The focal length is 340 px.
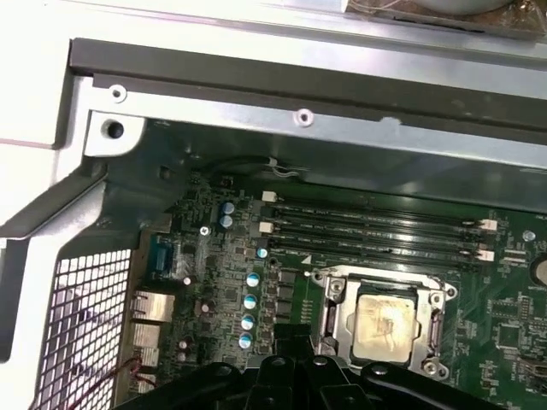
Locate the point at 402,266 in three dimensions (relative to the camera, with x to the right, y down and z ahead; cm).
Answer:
(9.1, 4.0, 23.5)

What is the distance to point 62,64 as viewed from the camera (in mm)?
88

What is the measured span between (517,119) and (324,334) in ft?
0.595

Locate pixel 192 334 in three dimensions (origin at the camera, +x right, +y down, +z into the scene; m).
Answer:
(-0.054, 0.086, 0.232)

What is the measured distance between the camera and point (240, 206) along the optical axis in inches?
9.31

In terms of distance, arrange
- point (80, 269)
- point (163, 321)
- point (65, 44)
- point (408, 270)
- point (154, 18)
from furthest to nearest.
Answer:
1. point (154, 18)
2. point (408, 270)
3. point (163, 321)
4. point (80, 269)
5. point (65, 44)

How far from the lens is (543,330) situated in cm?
23.6

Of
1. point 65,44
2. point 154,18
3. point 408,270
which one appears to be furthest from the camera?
point 154,18

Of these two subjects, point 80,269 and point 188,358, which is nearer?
point 80,269

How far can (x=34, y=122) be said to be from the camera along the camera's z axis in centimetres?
8.8

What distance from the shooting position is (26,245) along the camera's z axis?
0.103 metres

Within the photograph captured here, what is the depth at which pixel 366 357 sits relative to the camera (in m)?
0.226

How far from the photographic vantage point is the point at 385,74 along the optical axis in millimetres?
268

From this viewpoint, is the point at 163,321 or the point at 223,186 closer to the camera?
the point at 163,321

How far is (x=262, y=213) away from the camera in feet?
0.721

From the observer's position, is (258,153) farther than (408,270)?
No

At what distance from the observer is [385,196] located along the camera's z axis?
0.775ft

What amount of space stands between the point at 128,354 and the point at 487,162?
0.213 m

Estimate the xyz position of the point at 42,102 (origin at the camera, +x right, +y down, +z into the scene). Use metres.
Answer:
(-0.060, -0.028, 0.088)

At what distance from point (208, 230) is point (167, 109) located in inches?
5.94

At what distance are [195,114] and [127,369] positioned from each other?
0.614 feet
